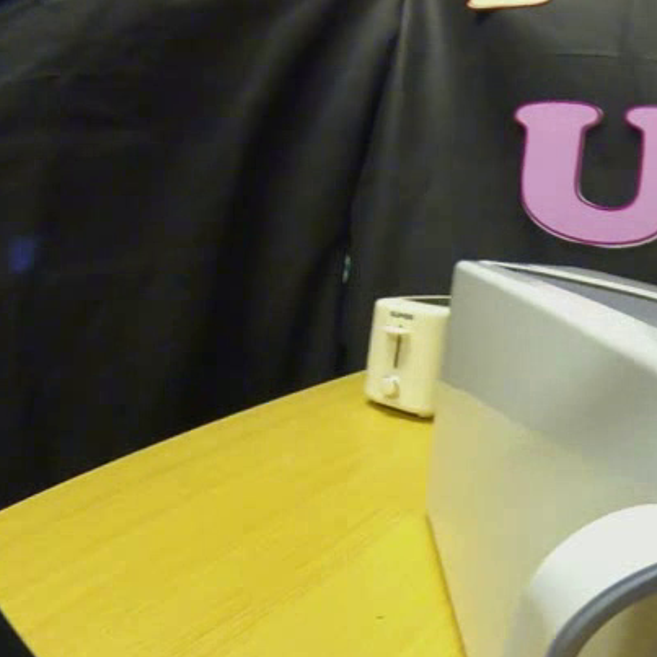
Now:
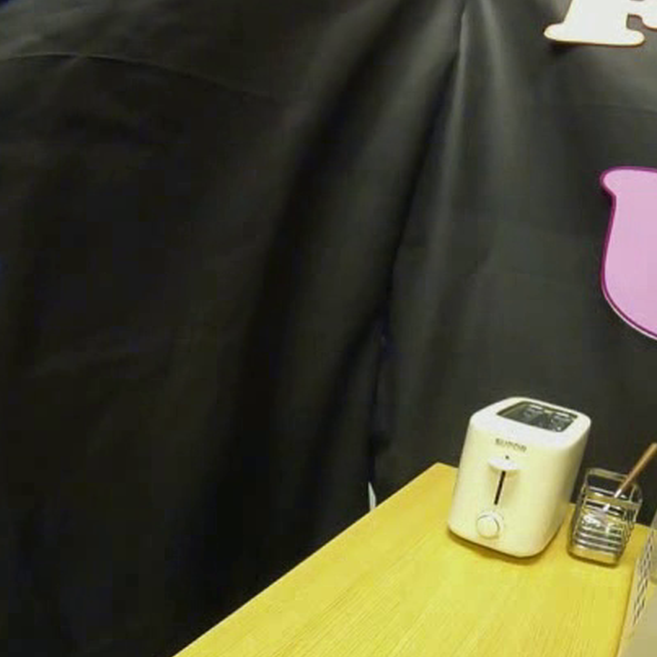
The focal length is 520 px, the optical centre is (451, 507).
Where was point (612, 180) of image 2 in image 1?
[523, 113]
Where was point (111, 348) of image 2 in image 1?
[105, 266]
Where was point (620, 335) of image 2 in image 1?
[542, 241]
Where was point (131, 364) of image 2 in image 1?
[119, 278]
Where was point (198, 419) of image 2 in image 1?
[173, 320]
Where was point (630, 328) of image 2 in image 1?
[547, 233]
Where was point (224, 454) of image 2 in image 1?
[196, 349]
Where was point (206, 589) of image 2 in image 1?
hidden
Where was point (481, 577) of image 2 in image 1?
[375, 430]
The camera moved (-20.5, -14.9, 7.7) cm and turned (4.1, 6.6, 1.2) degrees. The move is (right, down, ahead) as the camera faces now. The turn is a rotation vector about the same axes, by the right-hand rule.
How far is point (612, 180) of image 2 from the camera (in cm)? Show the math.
Match in image 1: (523, 113)
Lens distortion: too large to triangulate
Depth by eye ~ 61.1 cm
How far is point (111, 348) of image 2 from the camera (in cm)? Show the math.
Match in image 1: (105, 266)
Lens distortion: too large to triangulate
Depth by eye ~ 41.3 cm
